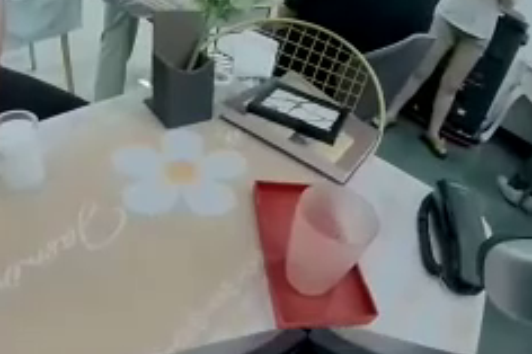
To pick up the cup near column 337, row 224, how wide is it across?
Approximately 0.063 meters.
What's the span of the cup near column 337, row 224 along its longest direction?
Approximately 0.108 meters.
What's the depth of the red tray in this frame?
Approximately 0.326 meters.
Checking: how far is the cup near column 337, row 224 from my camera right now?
Approximately 0.323 meters.
